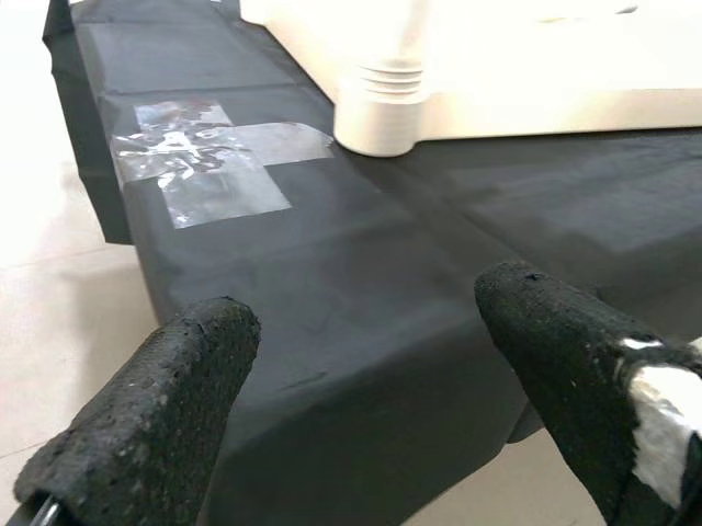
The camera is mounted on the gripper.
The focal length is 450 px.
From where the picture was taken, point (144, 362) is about 0.069 metres away.
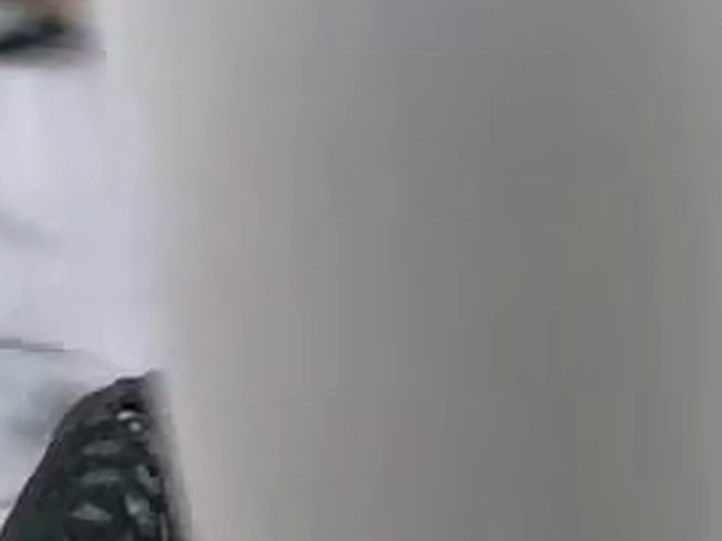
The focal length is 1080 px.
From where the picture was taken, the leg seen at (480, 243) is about 0.055 metres away.
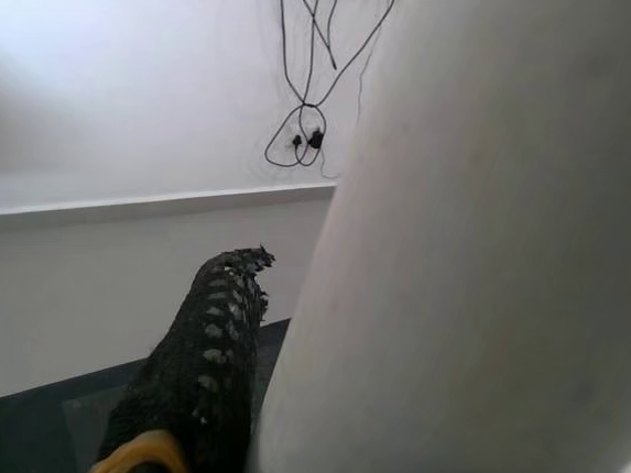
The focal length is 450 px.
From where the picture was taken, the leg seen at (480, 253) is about 0.047 metres away.
